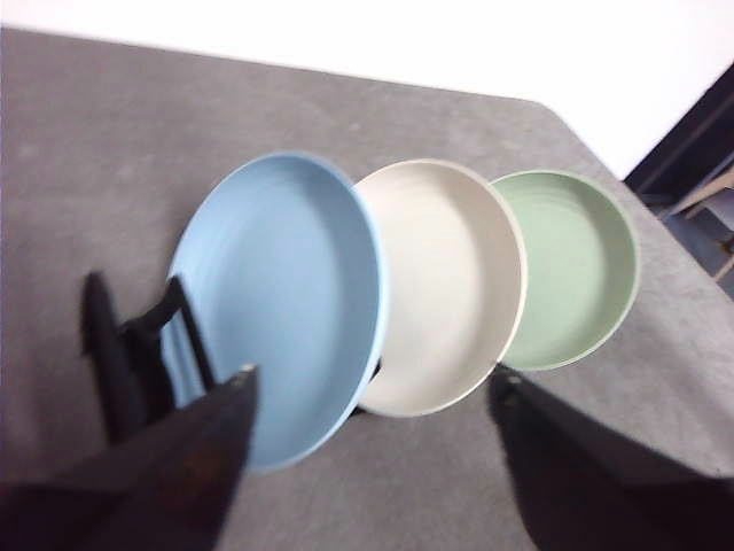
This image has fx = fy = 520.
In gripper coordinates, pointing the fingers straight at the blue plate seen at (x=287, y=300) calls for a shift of 0.061 m left and 0.069 m down.
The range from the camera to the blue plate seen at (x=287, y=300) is 0.357 m.
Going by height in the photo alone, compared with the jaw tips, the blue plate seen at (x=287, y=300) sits higher.
